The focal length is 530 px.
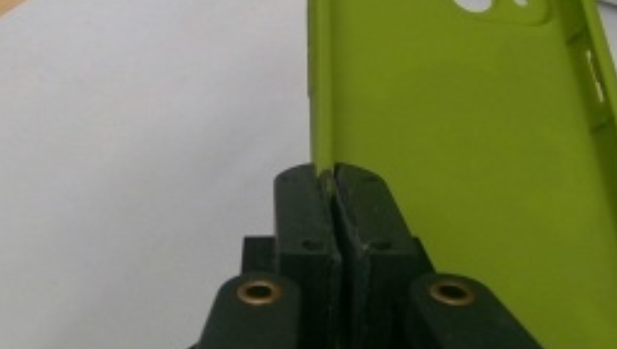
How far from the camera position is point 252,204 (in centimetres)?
26.1

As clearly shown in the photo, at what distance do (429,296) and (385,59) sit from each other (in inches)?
2.70

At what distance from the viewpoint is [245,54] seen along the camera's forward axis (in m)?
0.327

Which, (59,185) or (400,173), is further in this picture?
(59,185)

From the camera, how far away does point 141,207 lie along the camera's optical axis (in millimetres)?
262

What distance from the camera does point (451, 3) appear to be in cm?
13.5

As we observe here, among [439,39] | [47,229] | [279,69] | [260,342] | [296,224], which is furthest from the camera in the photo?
[279,69]

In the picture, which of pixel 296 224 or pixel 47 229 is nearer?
pixel 296 224

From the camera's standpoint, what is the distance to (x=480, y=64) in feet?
0.409

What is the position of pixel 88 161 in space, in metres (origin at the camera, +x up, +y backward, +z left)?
(0.007, -0.282, 0.122)

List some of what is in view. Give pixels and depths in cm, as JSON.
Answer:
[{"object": "phone case", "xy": [470, 144], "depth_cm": 11.2}]

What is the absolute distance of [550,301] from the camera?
0.325 ft

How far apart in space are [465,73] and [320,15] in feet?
0.122

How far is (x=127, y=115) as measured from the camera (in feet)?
0.988

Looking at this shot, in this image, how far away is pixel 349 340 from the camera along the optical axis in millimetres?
79

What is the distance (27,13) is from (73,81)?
9.1 centimetres

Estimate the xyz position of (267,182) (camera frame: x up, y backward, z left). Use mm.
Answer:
(-4, -269, 21)

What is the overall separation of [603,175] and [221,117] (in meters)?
0.218
